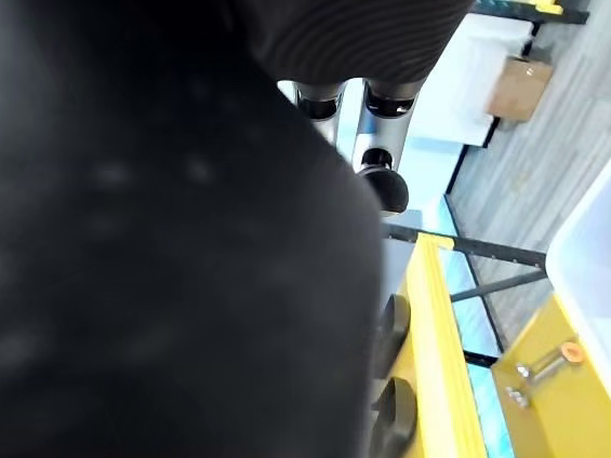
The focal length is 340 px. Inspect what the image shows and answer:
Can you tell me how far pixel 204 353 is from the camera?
41 mm

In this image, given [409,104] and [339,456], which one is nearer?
[339,456]

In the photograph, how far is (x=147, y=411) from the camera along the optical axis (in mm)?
37

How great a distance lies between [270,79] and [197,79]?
12mm

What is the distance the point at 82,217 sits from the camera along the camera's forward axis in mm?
41

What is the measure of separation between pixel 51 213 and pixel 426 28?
2.84 inches

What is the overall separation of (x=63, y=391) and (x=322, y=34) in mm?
69

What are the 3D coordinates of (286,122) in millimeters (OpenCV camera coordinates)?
(-3, -16, 53)

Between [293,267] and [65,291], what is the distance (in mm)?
29

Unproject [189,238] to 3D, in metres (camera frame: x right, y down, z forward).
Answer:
(-0.016, 0.001, 0.046)

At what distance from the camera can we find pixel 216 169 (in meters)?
0.050

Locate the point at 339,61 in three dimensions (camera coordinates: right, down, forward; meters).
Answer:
(0.007, -0.036, 0.074)

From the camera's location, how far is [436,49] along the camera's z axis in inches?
3.07

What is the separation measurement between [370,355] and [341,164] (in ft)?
0.103

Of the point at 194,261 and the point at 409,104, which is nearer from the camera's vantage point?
the point at 194,261

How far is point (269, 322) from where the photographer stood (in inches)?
1.88

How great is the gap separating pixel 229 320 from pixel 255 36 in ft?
0.148

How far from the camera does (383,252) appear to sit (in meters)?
0.062

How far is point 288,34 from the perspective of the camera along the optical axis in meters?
0.064

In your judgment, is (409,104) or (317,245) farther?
(409,104)

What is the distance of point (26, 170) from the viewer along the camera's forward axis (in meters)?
0.040
